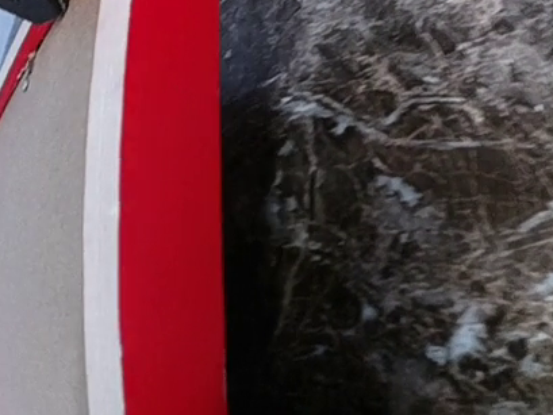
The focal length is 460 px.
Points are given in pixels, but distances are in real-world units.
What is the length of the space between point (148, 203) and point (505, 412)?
0.101 meters

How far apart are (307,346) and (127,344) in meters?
0.086

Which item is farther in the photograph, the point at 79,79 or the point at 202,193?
the point at 79,79

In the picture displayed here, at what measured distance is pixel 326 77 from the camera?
0.523ft

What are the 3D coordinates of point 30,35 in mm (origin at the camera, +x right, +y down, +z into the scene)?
(-107, -78, 176)

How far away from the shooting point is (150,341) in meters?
0.073

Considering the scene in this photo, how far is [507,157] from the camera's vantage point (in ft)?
0.377

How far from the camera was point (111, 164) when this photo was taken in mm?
77

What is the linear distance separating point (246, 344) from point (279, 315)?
0.060ft

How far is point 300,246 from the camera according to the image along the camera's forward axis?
15.3 centimetres

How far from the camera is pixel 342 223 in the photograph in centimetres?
14.5

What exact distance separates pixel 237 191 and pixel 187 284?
9.7cm

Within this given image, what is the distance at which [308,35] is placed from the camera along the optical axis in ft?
0.551

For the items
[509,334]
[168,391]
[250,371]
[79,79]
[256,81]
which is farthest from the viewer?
[256,81]

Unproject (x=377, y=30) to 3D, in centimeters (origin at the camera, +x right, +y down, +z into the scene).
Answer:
(3.5, -6.1, 14.9)

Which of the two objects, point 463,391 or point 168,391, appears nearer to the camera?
point 168,391

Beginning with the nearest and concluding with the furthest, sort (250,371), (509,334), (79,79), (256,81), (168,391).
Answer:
(168,391) < (509,334) < (79,79) < (250,371) < (256,81)

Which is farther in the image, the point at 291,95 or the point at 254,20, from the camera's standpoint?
the point at 254,20

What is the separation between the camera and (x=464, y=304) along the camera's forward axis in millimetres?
116

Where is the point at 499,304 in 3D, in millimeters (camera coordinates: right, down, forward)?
(58, 24, 110)

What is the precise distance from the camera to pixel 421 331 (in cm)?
12.2

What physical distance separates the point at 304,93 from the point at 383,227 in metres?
0.059

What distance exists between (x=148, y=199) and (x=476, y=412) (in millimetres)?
98
